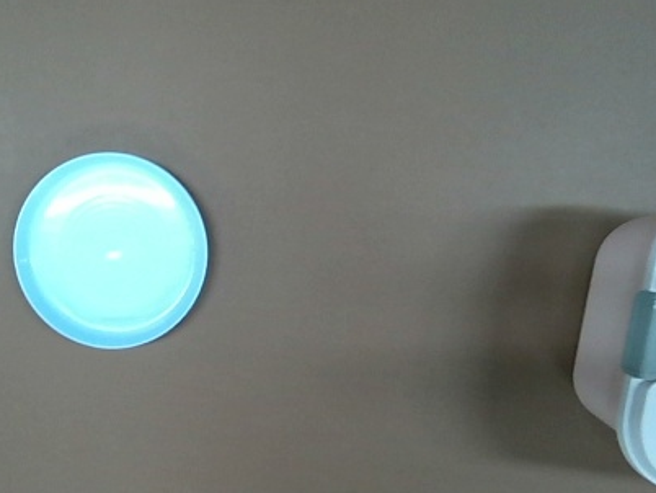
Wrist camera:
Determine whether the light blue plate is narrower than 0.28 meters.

Yes.

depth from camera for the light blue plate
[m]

0.610 meters.

